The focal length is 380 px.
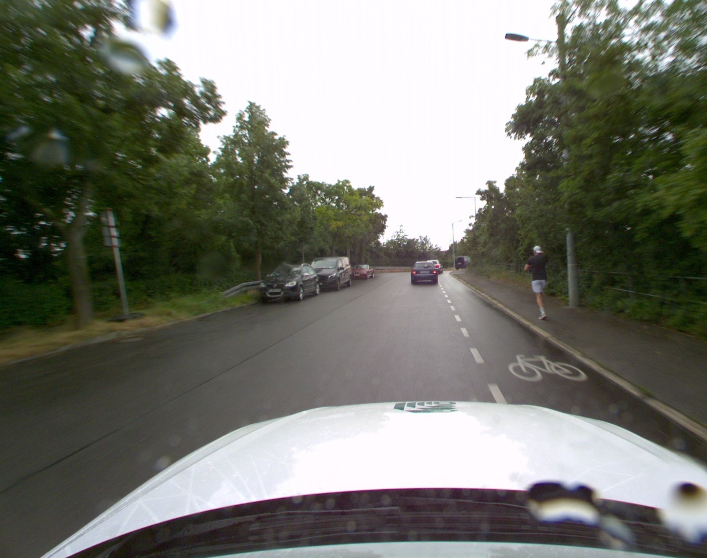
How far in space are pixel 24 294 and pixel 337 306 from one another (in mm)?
8573

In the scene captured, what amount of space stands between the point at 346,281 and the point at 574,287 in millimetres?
14804

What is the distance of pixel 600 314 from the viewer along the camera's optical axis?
8.70 m

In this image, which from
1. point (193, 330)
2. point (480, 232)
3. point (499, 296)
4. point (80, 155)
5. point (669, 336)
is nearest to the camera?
point (669, 336)

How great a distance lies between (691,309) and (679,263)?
2009mm

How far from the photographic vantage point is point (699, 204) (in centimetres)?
479

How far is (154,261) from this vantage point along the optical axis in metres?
18.3

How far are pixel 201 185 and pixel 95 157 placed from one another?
885 cm

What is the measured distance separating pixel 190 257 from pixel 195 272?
4.73 feet

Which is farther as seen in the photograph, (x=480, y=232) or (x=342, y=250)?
(x=342, y=250)

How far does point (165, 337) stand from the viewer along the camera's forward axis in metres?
9.45

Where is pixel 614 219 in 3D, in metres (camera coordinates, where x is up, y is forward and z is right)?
(1.23, 7.17, 5.55)

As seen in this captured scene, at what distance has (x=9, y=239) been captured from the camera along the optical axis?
13.5 meters

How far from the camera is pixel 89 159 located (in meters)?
8.56

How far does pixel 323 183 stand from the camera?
30496mm

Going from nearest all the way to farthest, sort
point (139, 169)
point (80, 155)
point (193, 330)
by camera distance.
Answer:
point (80, 155)
point (193, 330)
point (139, 169)

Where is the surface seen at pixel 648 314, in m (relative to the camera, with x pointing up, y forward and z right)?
(-0.77, 7.16, 6.30)

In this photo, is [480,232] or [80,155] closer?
[80,155]

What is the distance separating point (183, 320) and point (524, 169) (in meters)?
12.0

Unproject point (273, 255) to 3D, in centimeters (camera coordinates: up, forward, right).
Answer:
(170, 2832, -542)

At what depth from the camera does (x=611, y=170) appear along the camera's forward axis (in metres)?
7.99

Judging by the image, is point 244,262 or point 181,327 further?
point 244,262

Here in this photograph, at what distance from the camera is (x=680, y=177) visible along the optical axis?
4.84 metres
